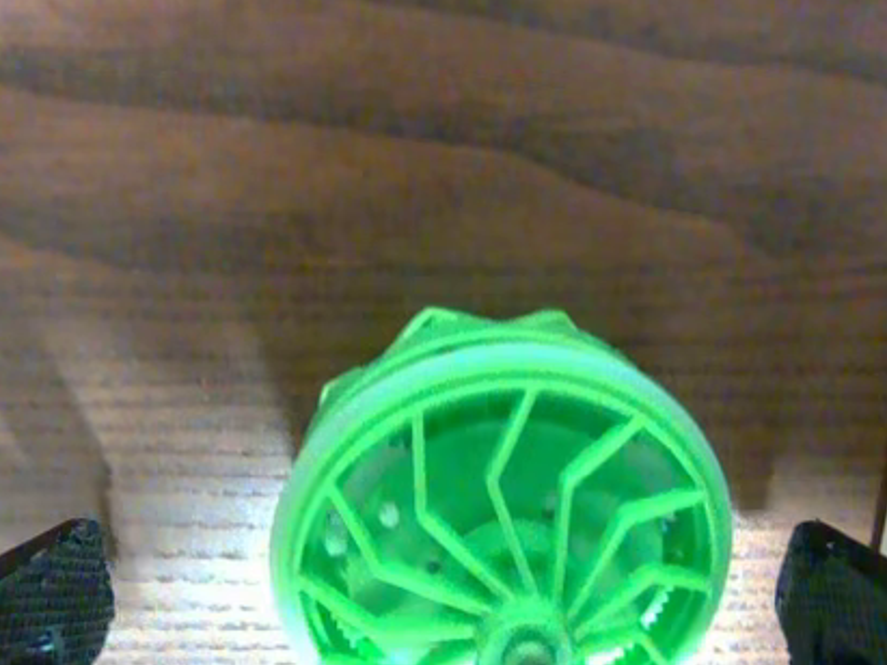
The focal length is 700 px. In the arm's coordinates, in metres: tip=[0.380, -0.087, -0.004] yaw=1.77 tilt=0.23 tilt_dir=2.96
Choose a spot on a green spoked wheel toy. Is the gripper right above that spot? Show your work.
Green spoked wheel toy: pixel (506, 506)
Going straight down, the gripper lands at: (427, 560)
Gap right in the picture ≈ 0.008 m
Gap up in the picture ≈ 0.015 m
Picture right, in the arm's axes = (cos(yaw), sin(yaw)) = (cos(1.77), sin(1.77)) = (-0.198, 0.980)
Picture up, in the arm's axes = (-sin(yaw), cos(yaw)) = (-0.980, -0.198)
Move = gap right × picture right + gap up × picture up = 0.008 × (-0.198, 0.980) + 0.015 × (-0.980, -0.198) = (-0.016, 0.005) m
New position = tip + move = (0.380, -0.087) + (-0.016, 0.005) = (0.364, -0.082) m
Distance to move = √((-0.016)² + 0.005²) = 0.017 m
Lined up (within 0.02 m)? 0.017 < 0.02, so yes
